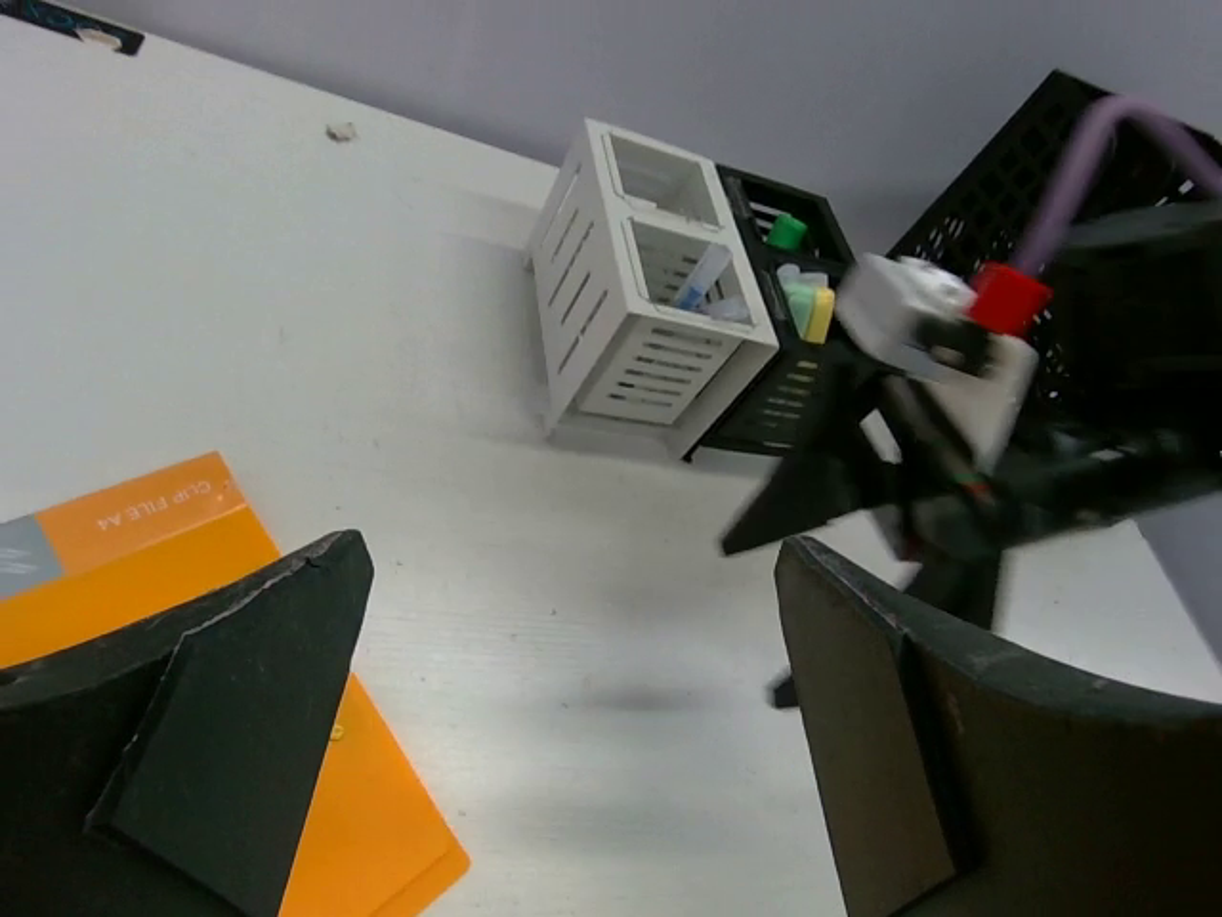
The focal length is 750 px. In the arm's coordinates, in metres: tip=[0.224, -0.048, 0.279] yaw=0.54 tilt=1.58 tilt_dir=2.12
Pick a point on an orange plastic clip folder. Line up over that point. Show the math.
Orange plastic clip folder: at (90, 564)
Where the gripper would land: (345, 844)
Offset right in the picture ~ -0.143 m
Offset up in the picture ~ 0.104 m
Picture right, in the arm's axes = (cos(yaw), sin(yaw)) = (cos(0.54), sin(0.54)) = (0.858, 0.514)
Picture up, in the arm's axes = (-sin(yaw), cos(yaw)) = (-0.514, 0.858)
Move = offset right * picture right + offset up * picture up = -0.143 * (0.858, 0.514) + 0.104 * (-0.514, 0.858) = (-0.176, 0.016) m
New position = tip + move = (0.224, -0.048) + (-0.176, 0.016) = (0.048, -0.032) m
Distance to move = sqrt((-0.176)**2 + 0.016**2) = 0.177 m
Lined up before moving (within 0.02 m)? 0.177 >= 0.02, so no
